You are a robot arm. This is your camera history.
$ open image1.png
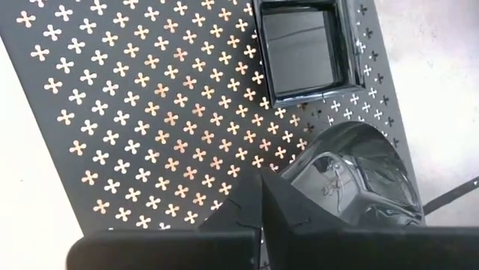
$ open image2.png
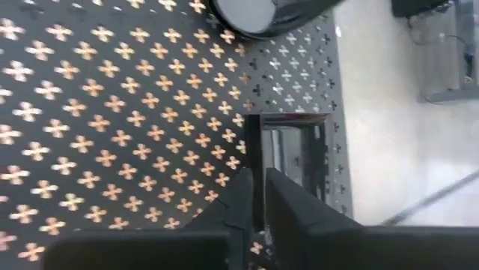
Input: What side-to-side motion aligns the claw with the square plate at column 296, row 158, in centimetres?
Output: 2.8 cm right.
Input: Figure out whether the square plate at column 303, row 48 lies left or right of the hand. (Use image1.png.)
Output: Right.
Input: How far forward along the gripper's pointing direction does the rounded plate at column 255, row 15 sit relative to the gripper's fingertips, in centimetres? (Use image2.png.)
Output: Around 6.1 cm.
